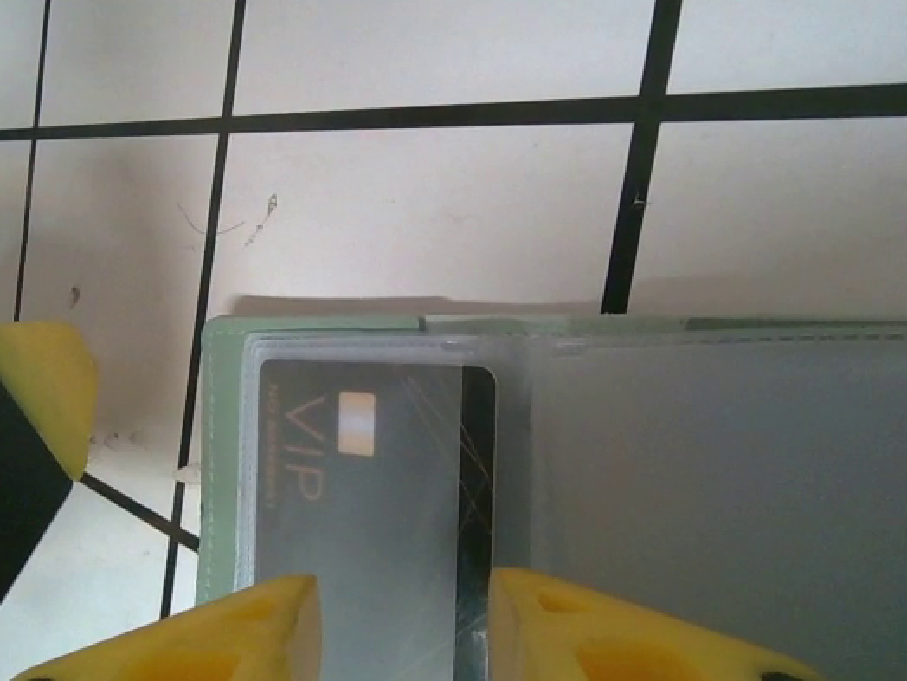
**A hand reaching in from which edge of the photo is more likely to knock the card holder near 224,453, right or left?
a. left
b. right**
a.

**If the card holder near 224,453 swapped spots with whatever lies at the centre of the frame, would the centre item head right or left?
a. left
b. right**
a.

